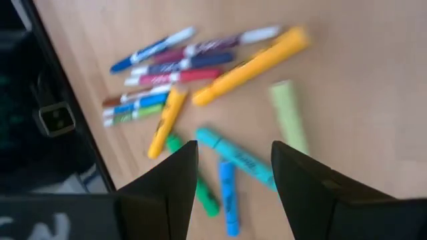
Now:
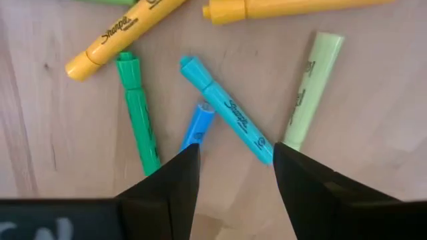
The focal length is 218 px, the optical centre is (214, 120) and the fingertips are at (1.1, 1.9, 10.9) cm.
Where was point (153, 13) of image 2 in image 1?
[169, 112]
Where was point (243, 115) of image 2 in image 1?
[250, 159]
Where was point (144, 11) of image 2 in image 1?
[166, 112]
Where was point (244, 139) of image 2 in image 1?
[258, 179]
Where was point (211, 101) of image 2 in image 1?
[222, 154]
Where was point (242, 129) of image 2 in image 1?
[251, 171]
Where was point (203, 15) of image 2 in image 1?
[194, 104]
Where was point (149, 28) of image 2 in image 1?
[173, 119]
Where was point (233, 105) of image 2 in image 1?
[239, 154]
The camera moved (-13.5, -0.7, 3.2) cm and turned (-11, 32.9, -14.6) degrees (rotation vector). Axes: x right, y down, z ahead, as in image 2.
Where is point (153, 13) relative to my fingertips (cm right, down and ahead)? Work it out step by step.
Same point in image 1: (169, 112)
Lens distortion: small
With the camera's turn undone = (169, 112) rotated by (11, -32.9, 14.6) degrees = (8, 20)
Shift in x = 8 - 153 = -145 px
Pixels from centre = 8 - 214 = -206 px
Depth = (focal length * move right - pixels from centre * move ahead) / shift = (218 * (-13.5) - (-206) * 3.2) / (-145) = (-2943 - (-659.2)) / (-145) = -2283.8 / (-145) = 15.8 cm
Right of the camera = (x - centre x) * depth / focal length = (153 - 214) * 15.8 / 218 = -4.4 cm
Down from the camera = (y - centre y) * depth / focal length = (13 - 120) * 15.8 / 218 = -7.8 cm
From the fingertips = (right, down, depth) - fingertips = (-4.4, -7.8, 15.8) - (1.1, 1.9, 10.9) = (-5.5, -9.7, 4.9) cm
Between the fingers? no
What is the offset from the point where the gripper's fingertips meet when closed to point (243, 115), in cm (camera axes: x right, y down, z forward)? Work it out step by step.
Same point in image 1: (250, 159)
Lens distortion: small
With the camera's turn undone = (250, 159) rotated by (11, -32.9, 14.6) degrees = (114, 109)
Shift in x = 114 - 243 = -129 px
Pixels from centre = 114 - 214 = -100 px
Depth = (focal length * move right - pixels from centre * move ahead) / shift = (218 * (-13.5) - (-100) * 3.2) / (-129) = (-2943 - (-320)) / (-129) = -2623 / (-129) = 20.3 cm
Right of the camera = (x - centre x) * depth / focal length = (243 - 214) * 20.3 / 218 = 2.7 cm
Down from the camera = (y - centre y) * depth / focal length = (115 - 120) * 20.3 / 218 = -0.5 cm
From the fingertips = (right, down, depth) - fingertips = (2.7, -0.5, 20.3) - (1.1, 1.9, 10.9) = (1.6, -2.4, 9.4) cm
Between the fingers? no
